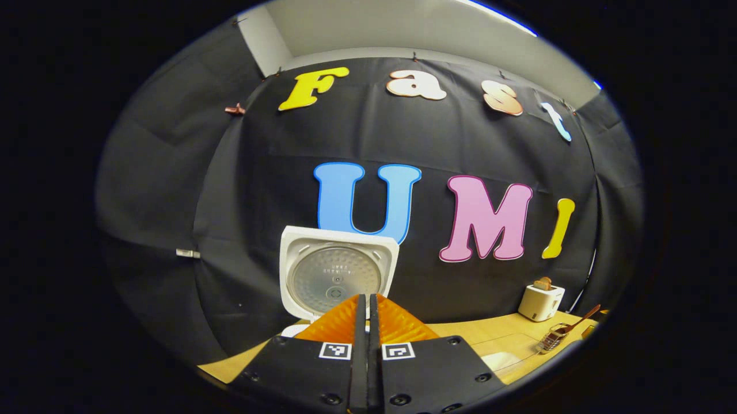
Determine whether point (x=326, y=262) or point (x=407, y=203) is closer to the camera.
point (x=326, y=262)
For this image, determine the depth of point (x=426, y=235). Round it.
It's about 54 centimeters away.
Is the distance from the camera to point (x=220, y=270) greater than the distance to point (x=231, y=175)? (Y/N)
N
